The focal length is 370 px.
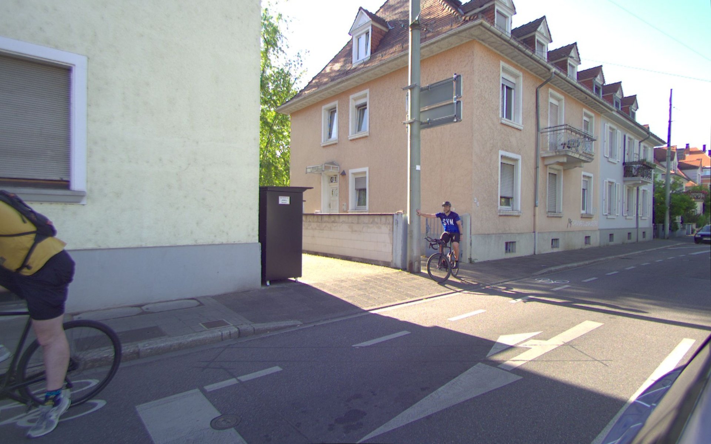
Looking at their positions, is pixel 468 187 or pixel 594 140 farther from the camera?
pixel 594 140

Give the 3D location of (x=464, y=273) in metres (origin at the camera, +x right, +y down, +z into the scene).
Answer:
(3.09, 1.44, 9.95)

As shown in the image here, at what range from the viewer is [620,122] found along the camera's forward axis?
73.5 feet

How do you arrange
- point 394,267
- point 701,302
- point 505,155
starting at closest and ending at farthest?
point 701,302
point 394,267
point 505,155

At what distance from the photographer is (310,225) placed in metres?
13.3

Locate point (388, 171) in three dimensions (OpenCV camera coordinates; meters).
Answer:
(1.53, -1.82, 15.04)

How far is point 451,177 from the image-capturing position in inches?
502

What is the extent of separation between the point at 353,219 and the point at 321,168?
624cm

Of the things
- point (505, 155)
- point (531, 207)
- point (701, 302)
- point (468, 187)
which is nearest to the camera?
point (701, 302)

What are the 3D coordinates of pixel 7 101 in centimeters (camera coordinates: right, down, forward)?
(-465, -152, 498)

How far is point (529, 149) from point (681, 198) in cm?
2522

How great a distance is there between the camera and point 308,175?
1958 centimetres

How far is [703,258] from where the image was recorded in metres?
14.8

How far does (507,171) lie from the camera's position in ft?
45.7

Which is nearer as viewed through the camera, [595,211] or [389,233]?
[389,233]

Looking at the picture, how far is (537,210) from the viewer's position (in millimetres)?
15152

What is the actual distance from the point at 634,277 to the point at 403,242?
6262mm

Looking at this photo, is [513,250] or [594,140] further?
[594,140]

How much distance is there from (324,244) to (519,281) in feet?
20.4

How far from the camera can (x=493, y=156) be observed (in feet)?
42.3

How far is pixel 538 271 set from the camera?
1084cm

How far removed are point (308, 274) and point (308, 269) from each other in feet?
2.20

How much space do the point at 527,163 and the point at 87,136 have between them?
46.6 ft
